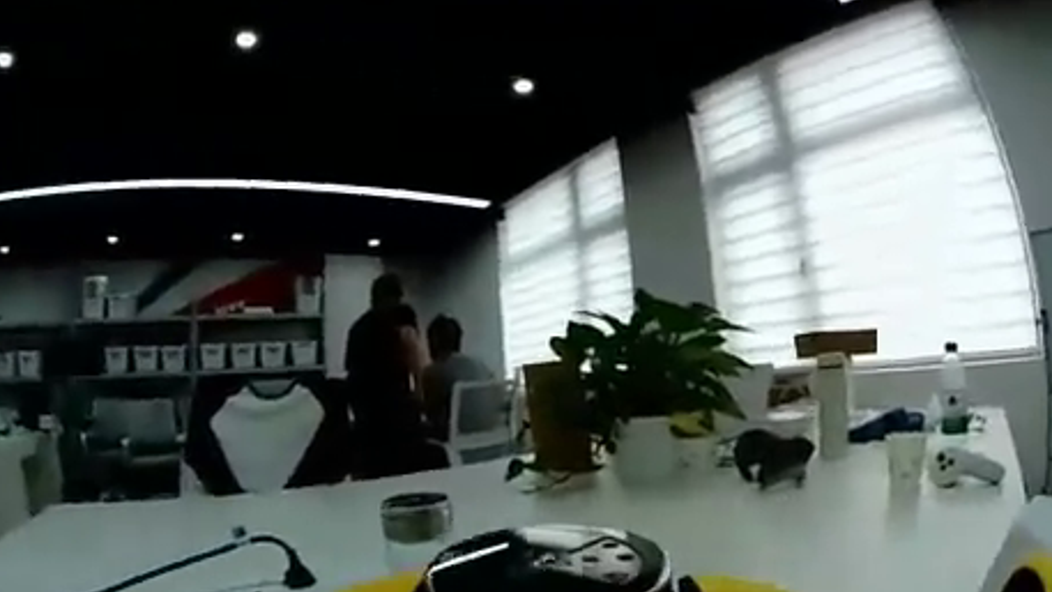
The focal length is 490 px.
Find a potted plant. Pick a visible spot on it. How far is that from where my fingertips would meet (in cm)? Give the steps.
Where the fingertips would meet: at (551, 555), depth ~ 12.4 cm
Potted plant: at (650, 367), depth ~ 87.4 cm
Ahead = object depth - fingertip depth = 87.4 - 12.4 = 75.0 cm
Right of the fingertips ~ 16.5 cm
Down from the fingertips ~ -5.3 cm
Distance = sqrt(ahead**2 + right**2 + down**2) = sqrt(75.0**2 + 16.5**2 + (-5.3)**2) = 77.0 cm
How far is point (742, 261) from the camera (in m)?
2.50
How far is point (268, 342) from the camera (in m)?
4.22
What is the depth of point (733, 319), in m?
2.56
